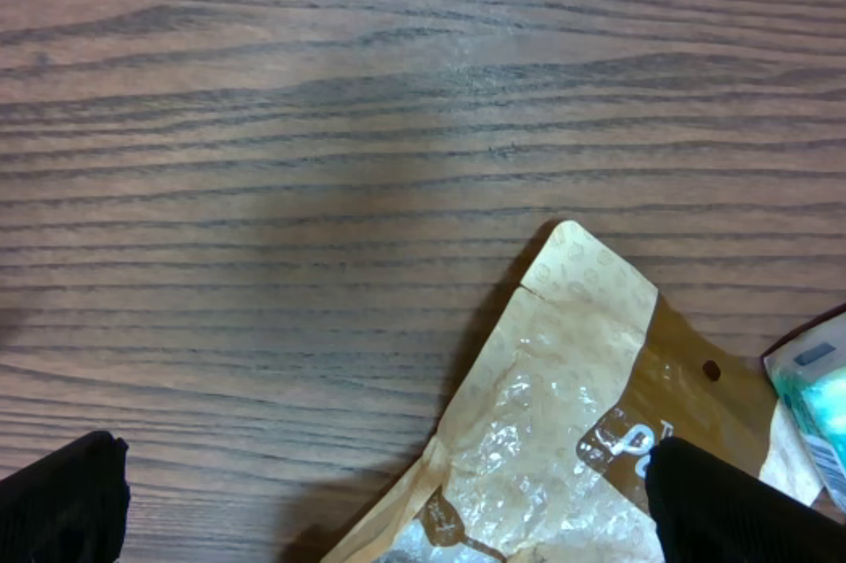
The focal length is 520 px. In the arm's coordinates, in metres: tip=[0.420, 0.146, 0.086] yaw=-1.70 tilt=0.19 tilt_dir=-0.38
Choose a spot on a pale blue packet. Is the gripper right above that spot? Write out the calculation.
Pale blue packet: pixel (845, 369)
Where the gripper would land: (388, 308)
Error right in the picture ≈ 0.145 m
Error up in the picture ≈ -0.012 m
Picture right, in the arm's axes = (cos(yaw), sin(yaw)) = (cos(-1.70), sin(-1.70)) = (-0.129, -0.992)
Picture up, in the arm's axes = (-sin(yaw), cos(yaw)) = (0.992, -0.129)
Move = error right × picture right + error up × picture up = 0.145 × (-0.129, -0.992) + (-0.012) × (0.992, -0.129) = (-0.031, -0.142) m
Target = tip + move = (0.420, 0.146) + (-0.031, -0.142) = (0.389, 0.004) m
Distance to move = √((-0.031)² + (-0.142)²) = 0.145 m
Lined up (within 0.02 m)? 0.145 ≥ 0.02, so no
